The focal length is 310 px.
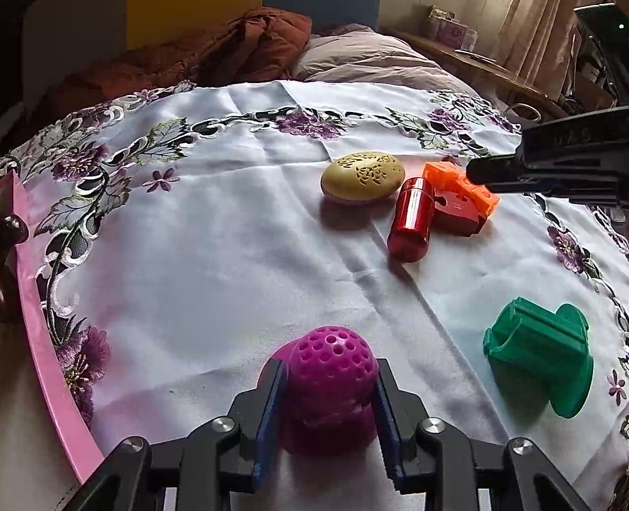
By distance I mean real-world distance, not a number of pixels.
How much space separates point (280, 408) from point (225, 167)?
0.596ft

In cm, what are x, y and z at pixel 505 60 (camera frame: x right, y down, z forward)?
(95.8, -104.7, 111.4)

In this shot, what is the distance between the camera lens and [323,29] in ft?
2.411

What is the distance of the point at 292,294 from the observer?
155 millimetres

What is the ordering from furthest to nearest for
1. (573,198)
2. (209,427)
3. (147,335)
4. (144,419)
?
(573,198) → (147,335) → (144,419) → (209,427)

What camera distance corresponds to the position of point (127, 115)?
287 mm

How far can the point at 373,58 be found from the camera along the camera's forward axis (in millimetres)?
517

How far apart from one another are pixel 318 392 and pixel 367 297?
0.074m

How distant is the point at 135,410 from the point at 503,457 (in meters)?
0.139

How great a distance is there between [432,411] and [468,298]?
3.10 inches

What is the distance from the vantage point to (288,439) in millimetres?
106

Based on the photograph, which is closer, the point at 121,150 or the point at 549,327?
the point at 549,327

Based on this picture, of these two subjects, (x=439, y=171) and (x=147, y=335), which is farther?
(x=439, y=171)

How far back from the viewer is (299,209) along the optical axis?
200mm

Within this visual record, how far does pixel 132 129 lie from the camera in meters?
0.262

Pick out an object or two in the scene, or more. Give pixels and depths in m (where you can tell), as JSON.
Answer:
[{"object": "dark red block", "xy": [458, 215], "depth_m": 0.202}, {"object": "magenta perforated ball", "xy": [333, 381], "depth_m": 0.096}, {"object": "white tablecloth", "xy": [214, 255], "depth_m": 0.165}, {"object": "pink-rimmed tray", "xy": [43, 337]}, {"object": "red capsule-shaped cylinder", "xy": [410, 219], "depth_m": 0.175}]

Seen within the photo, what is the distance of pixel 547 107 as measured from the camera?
1.170m

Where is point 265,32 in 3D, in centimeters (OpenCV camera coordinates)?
(-10.6, -46.6, 50.6)
